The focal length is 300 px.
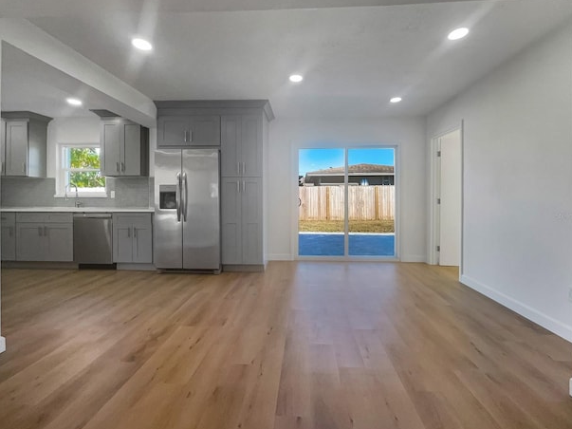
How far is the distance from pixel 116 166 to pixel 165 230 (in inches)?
55.6

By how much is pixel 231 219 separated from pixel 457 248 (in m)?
3.68

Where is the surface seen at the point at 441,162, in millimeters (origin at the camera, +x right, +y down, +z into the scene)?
(2511, -834, 4866)

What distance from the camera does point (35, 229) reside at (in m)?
4.66

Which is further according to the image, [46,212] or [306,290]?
[46,212]

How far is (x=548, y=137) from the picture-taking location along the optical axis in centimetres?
250

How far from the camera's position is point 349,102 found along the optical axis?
14.5ft

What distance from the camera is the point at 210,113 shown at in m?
4.53

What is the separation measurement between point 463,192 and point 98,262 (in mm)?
5318

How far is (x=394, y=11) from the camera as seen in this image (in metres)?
2.24

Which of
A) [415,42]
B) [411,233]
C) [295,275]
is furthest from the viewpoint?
[411,233]

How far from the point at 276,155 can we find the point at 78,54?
10.2 ft

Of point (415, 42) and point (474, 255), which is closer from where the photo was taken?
point (415, 42)

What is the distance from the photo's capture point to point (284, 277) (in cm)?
418

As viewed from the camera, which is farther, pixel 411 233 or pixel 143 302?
pixel 411 233

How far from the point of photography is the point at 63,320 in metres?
2.65

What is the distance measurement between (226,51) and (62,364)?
2.80 metres

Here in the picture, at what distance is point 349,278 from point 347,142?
247 centimetres

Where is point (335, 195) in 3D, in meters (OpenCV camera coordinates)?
(0.97, -0.38, 5.92)

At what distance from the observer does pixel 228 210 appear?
15.0ft

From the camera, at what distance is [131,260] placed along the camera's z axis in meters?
4.64

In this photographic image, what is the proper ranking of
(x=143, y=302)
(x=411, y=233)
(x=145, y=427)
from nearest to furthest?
(x=145, y=427), (x=143, y=302), (x=411, y=233)

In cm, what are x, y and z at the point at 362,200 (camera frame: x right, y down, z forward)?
(152, -27, 595)
